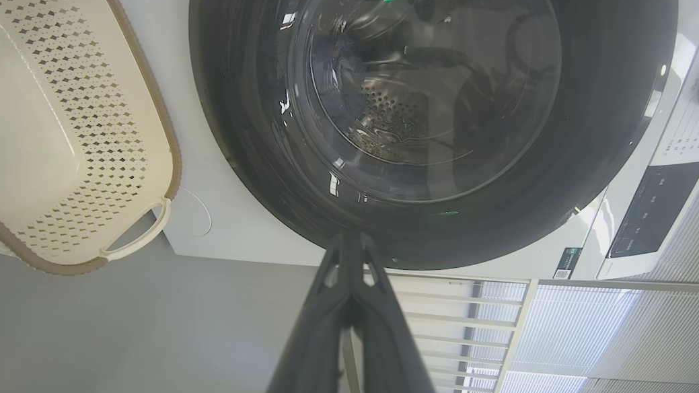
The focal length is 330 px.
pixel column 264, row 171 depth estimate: 40.3 cm
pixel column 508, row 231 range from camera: 39.3 cm
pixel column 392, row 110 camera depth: 40.8 cm
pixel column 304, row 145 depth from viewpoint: 41.1 cm
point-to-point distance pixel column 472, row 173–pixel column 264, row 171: 25.6 cm
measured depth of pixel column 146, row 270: 57.0 cm
